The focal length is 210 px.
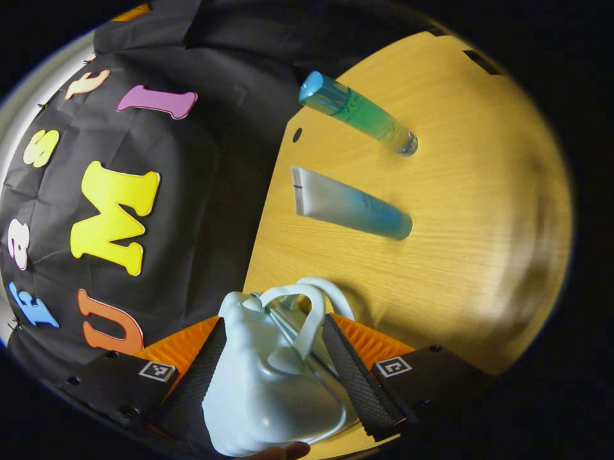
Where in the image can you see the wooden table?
(476, 210)

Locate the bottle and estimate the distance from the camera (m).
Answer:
[357, 115], 0.167 m

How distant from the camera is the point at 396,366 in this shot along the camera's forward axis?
66mm

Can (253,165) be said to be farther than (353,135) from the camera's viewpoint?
Yes

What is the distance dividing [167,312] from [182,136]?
0.64 meters

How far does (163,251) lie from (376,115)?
603mm

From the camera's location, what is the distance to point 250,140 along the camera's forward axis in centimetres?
62.1

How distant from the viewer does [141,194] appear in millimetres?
447

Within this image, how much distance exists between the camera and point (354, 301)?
0.24m

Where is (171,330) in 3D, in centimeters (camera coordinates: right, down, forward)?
(-41.2, 36.4, 46.5)

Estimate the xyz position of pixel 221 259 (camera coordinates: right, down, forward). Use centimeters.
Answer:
(-25.2, 10.1, 56.9)

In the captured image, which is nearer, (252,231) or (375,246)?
(375,246)

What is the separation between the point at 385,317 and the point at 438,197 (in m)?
0.15

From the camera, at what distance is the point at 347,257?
0.893 feet

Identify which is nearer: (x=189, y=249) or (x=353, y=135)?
(x=353, y=135)

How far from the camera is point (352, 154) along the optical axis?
0.32m

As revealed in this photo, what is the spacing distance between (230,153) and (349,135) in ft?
1.38

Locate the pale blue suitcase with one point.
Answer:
[263, 390]

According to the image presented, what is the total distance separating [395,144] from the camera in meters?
0.20

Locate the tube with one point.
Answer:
[348, 207]

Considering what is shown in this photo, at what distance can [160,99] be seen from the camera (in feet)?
1.45
